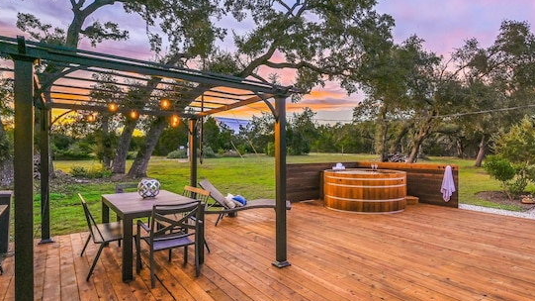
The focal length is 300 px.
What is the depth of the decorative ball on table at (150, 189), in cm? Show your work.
Endpoints: (137, 188), (160, 188)
Actual size ≈ 31.3 cm
Size in pixels = 160 − 137 = 23 px
Distance from the camera = focal length × actual size ÷ size in pixels = 300 × 31.3 ÷ 23 = 408.3 cm
